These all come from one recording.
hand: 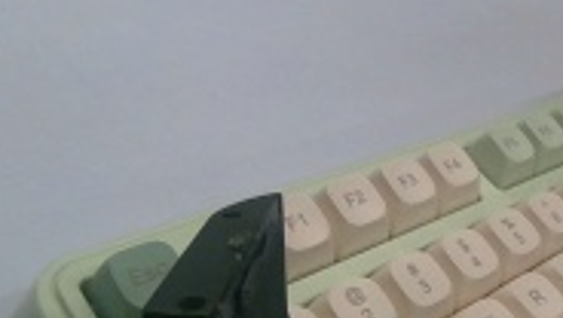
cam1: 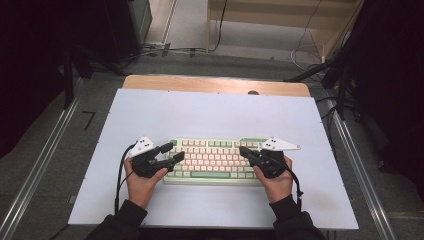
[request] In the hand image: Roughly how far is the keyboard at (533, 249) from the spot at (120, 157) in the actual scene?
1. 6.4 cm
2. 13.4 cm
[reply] 2
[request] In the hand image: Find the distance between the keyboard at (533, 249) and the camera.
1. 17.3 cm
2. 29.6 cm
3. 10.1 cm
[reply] 1
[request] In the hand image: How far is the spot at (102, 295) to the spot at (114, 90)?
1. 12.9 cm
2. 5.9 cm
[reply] 1
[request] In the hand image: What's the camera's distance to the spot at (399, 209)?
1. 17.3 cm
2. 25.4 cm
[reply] 1
